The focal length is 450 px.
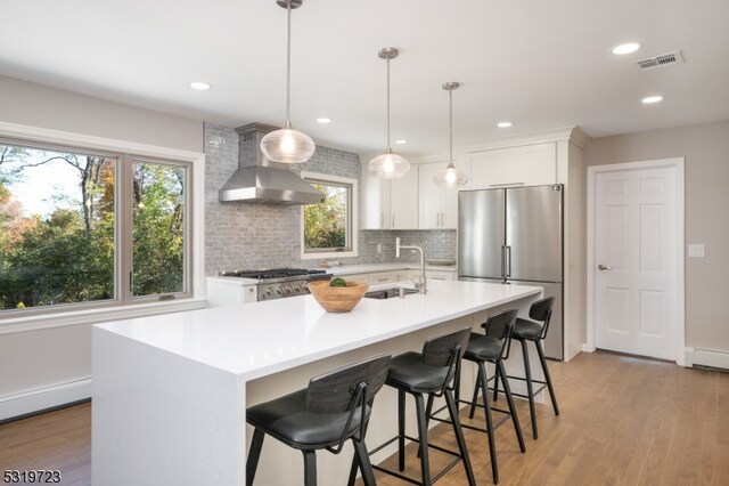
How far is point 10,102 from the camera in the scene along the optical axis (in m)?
3.12

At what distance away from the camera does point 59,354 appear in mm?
3367

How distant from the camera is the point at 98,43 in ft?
8.36

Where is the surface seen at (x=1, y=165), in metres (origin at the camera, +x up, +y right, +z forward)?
(0.55, -2.58, 3.18)

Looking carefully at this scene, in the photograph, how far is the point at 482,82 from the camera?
3.20 m

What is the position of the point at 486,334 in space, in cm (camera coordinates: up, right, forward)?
(-55, 73, 266)

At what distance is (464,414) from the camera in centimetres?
327

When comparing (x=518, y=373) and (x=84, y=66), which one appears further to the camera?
(x=518, y=373)

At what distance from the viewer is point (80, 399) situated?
344 centimetres

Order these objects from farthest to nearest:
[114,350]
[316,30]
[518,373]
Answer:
[518,373], [316,30], [114,350]

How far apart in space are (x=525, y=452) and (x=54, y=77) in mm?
3944

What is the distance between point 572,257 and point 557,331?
80 cm

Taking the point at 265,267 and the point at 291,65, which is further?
the point at 265,267

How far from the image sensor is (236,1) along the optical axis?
212 cm

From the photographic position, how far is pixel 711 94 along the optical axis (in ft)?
11.3

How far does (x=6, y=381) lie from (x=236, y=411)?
2760 millimetres

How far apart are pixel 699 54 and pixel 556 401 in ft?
8.37

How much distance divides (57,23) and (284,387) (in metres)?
2.18

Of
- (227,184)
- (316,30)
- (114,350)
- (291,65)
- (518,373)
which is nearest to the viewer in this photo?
(114,350)

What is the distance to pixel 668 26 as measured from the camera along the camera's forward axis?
2.37 m

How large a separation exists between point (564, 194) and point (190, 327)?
13.0 ft

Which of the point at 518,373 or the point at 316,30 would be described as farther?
the point at 518,373

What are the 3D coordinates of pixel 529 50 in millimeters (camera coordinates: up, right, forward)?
(1136, 974, 2645)
